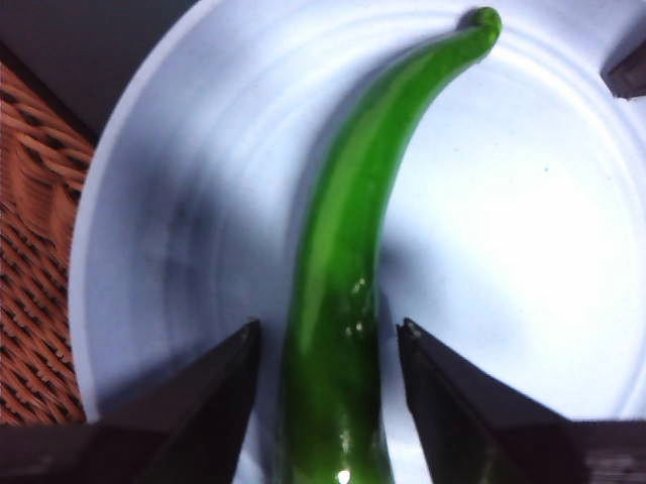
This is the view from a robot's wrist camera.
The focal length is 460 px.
### Determine the distance from the plate seen at (525,252) to pixel (344,235). (Unit: centimeters)
approximately 8.8 centimeters

### delta depth pixel (245,78) vs pixel (125,458), in centimeters?
approximately 7.5 centimeters

### Would you say pixel (154,191) or pixel (520,194) is farther from the camera?
pixel (520,194)

### Tell me if the plate seen at (525,252) is beyond 10 centimeters from the camera. True or false?
true

### How far is pixel (344,235) from where the picture was taken, in centimeters?
approximately 11.6 centimeters

